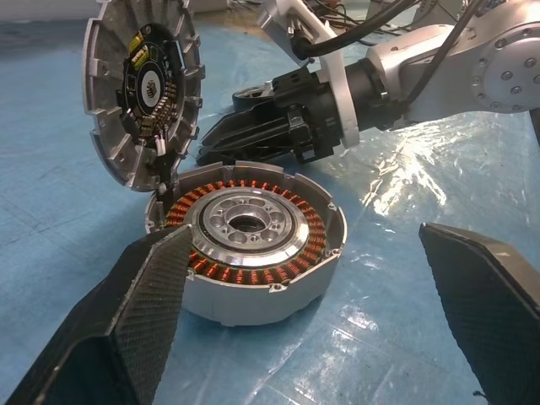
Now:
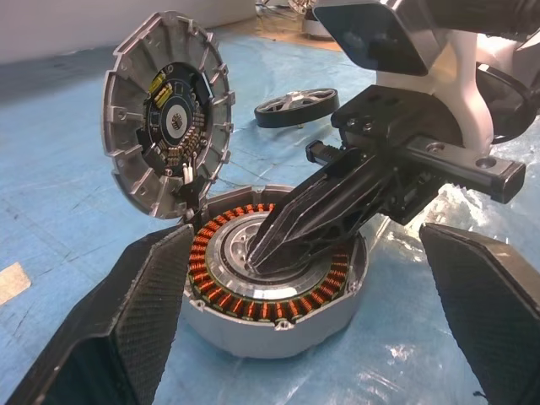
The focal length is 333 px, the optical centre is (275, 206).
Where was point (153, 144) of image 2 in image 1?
[129, 110]
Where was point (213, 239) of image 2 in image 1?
[189, 213]
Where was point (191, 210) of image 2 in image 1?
[163, 184]
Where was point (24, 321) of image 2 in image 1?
out of view
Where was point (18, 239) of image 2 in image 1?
out of view
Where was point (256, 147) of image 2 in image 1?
hidden
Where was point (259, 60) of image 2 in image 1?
[230, 51]
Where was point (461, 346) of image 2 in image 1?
on the gripper
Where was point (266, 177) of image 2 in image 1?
hidden
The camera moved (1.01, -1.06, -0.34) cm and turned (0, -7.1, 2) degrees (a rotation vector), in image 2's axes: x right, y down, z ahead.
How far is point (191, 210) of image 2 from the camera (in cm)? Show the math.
In image 1: (163, 184)
Lens distortion: small
Without the rotation = (163, 184) rotated by (0, 7.1, -2) degrees = (207, 188)
Parallax in y = 188 - 210 = -22 px
Pixels from centre = 188 - 206 = -18 px
Depth = (focal length · move down - pixels from centre · move ahead) / parallax = (333 · (-1.06) - (-18) · (-0.34)) / (-22) = (-352.98 - 6.12) / (-22) = -359.1 / (-22) = 16.3 cm
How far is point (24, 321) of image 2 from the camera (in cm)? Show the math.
In image 1: out of view, so can't triangulate
Depth ≈ 15.6 cm
